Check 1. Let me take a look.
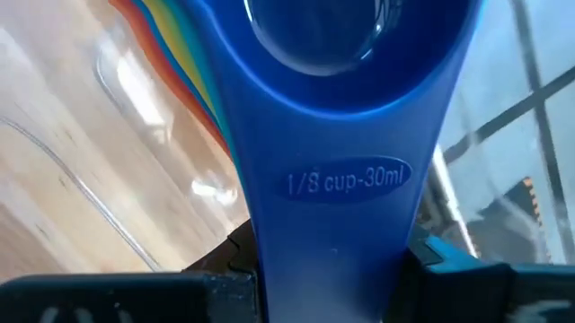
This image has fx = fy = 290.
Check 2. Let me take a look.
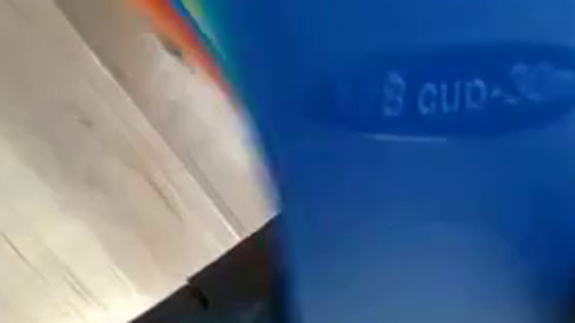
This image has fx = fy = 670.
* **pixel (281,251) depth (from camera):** 0.083m
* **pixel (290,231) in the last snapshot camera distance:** 0.075m
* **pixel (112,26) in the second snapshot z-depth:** 0.138m
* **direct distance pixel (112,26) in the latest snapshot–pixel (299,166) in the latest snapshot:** 0.082m
